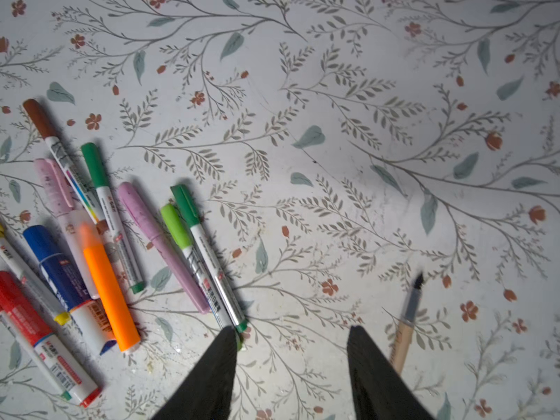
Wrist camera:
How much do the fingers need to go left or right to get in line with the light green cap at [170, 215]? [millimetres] 113 mm to the left
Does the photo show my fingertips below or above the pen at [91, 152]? below
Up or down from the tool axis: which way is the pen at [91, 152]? up
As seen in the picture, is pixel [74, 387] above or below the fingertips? below
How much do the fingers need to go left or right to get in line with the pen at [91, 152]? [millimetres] 191 mm to the left
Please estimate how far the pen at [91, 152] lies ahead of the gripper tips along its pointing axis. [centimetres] 16.2 cm
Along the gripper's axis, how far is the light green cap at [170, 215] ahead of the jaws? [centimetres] 13.1 cm
